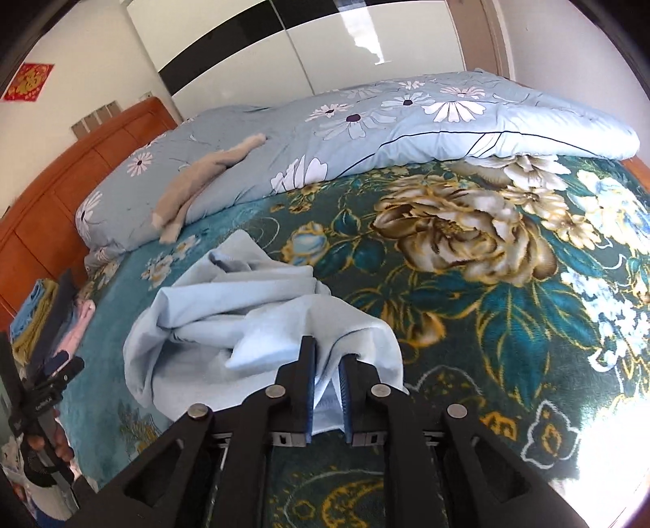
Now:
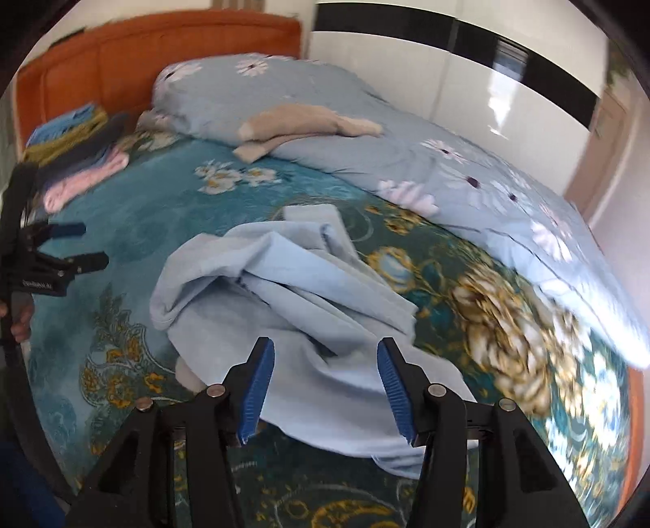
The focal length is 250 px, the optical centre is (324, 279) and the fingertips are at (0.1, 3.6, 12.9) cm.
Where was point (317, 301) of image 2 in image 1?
[221, 318]
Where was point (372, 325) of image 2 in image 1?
[267, 309]
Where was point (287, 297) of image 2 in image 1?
[206, 327]
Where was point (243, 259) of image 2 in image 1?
[151, 321]
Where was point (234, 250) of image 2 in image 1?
[142, 318]
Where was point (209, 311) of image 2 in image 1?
[168, 374]
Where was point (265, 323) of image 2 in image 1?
[208, 359]
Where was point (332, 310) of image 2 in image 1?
[233, 318]
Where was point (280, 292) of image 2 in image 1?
[199, 327]
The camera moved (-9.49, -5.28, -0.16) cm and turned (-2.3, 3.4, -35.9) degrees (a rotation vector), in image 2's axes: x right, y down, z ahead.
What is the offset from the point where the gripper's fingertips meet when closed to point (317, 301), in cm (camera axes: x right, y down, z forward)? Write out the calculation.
Same point in image 1: (221, 318)
Lens distortion: too large to triangulate
Depth ≈ 18.2 cm
Right of the camera = (x - centre x) * depth / focal length = (317 - 324) * 18.2 / 250 = -0.5 cm
Down from the camera = (y - centre y) * depth / focal length = (301 - 279) * 18.2 / 250 = 1.6 cm
Offset = (right, down, depth) - fingertips = (-0.5, 1.6, 18.2) - (0.1, 3.6, 12.9) = (-0.6, -2.0, 5.3) cm
Between the fingers? no
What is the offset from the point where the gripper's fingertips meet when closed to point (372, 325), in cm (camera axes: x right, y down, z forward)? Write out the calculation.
Same point in image 1: (267, 309)
Lens distortion: small
Without the rotation = (267, 309) rotated by (2.3, -3.4, 35.9) degrees = (248, 256)
Disparity in x = 248 - 372 = -124 px
Pixels from centre = 248 - 324 = -76 px
Depth = (focal length * move right - pixels from centre * move ahead) / disparity = (250 * (-9.49) - (-76) * (-0.16)) / (-124) = (-2372.5 - 12.16) / (-124) = -2384.66 / (-124) = 19.2 cm
Right of the camera ≈ 3.8 cm
Down from the camera ≈ 3.7 cm
Offset = (right, down, depth) - fingertips = (3.8, 3.7, 19.2) - (0.1, 3.6, 12.9) = (3.7, 0.1, 6.3) cm
Between the fingers? no
